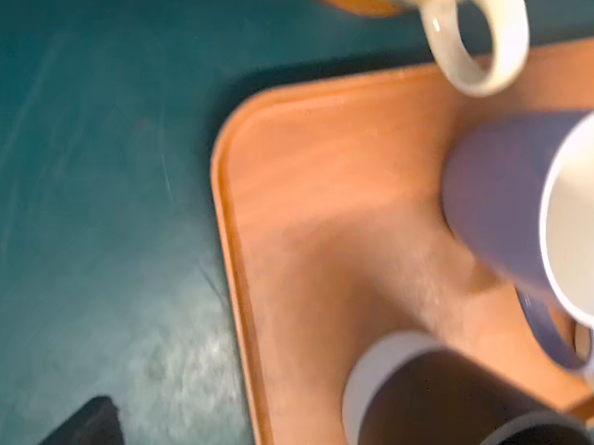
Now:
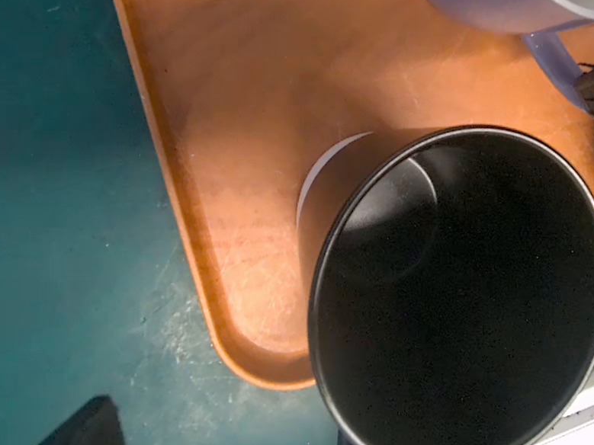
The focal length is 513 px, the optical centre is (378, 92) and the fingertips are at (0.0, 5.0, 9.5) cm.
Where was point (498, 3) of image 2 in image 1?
[514, 272]
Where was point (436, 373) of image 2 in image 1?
out of view
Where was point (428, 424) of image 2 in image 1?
out of view
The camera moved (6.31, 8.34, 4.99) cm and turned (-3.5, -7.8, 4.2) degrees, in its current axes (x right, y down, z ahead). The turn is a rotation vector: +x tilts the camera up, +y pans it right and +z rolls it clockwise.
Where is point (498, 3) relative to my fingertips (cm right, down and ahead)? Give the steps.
Same point in image 1: (514, 272)
Lens distortion: small, but non-square pixels can throw off triangulation
Depth by eye ≈ 16.9 cm
Right of the camera ≈ 4.0 cm
Down from the camera ≈ -2.7 cm
From the fingertips = (right, down, depth) - fingertips = (4.0, -2.7, 16.9) - (0.0, 5.0, 9.5) = (4.0, -7.7, 7.4) cm
Would closing now pinch that exact spot? no
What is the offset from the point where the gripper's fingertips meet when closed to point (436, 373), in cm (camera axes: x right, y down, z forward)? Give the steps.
Same point in image 1: out of view, so can't triangulate
Depth by eye ≈ 16.5 cm
Right of the camera ≈ 1.9 cm
Down from the camera ≈ 8.5 cm
From the fingertips = (right, down, depth) - fingertips = (1.9, 8.5, 16.5) - (0.0, 5.0, 9.5) = (1.9, 3.5, 7.0) cm
Would closing now pinch that exact spot? no
